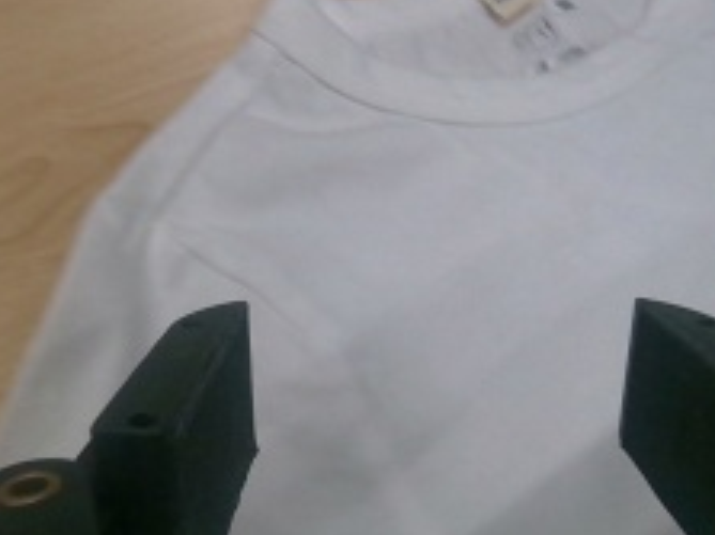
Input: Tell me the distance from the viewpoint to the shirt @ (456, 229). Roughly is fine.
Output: Roughly 7 in.
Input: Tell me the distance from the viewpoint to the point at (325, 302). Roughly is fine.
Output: Roughly 6 in.
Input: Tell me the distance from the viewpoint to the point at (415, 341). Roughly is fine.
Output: Roughly 6 in.
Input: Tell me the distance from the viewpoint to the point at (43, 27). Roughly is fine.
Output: Roughly 8 in.
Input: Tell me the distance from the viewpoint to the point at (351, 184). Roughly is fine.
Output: Roughly 7 in.
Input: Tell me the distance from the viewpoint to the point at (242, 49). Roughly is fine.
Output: Roughly 8 in.
